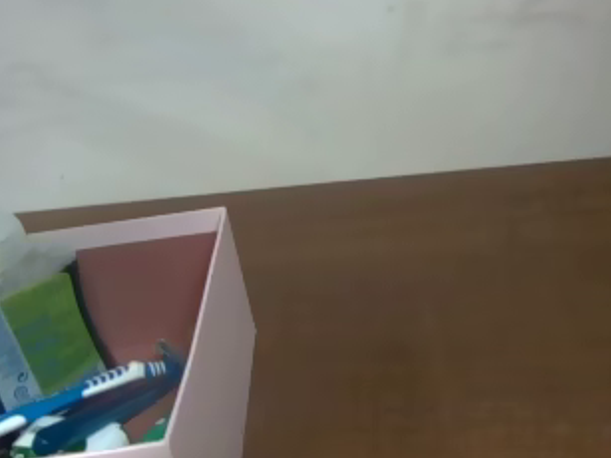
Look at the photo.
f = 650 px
The surface at (488, 393) — depth?
[a] 13.6in
[b] 25.5in
[c] 47.9in
a
The surface at (257, 443) — depth?
[a] 13.4in
[b] 28.9in
a
The surface at (339, 413) — depth?
[a] 27.2in
[b] 19.3in
[c] 13.7in
c
The surface at (397, 8) — depth?
[a] 21.5in
[b] 45.6in
a
The surface at (166, 22) — depth?
[a] 23.0in
[b] 14.6in
a
The surface at (203, 192) — depth?
[a] 26.0in
[b] 101.0in
[c] 51.2in
a
Estimate the camera's range to the surface at (606, 96).
[a] 13.9in
[b] 21.7in
[c] 5.7in
[d] 8.9in
b
